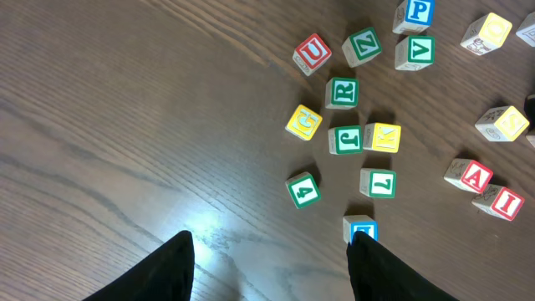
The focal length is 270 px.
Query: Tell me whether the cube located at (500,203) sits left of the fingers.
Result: No
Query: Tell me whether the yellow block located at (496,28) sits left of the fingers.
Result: No
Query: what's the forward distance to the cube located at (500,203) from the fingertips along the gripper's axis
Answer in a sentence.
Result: The cube located at (500,203) lies ahead of the gripper tips, along the gripper axis, by 17.7 cm.
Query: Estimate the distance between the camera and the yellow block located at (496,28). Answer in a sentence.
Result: The depth of the yellow block located at (496,28) is 29.9 cm.
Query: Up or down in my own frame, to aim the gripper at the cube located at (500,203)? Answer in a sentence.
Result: For pointing at the cube located at (500,203), the required vertical shift in the gripper's own frame is down.
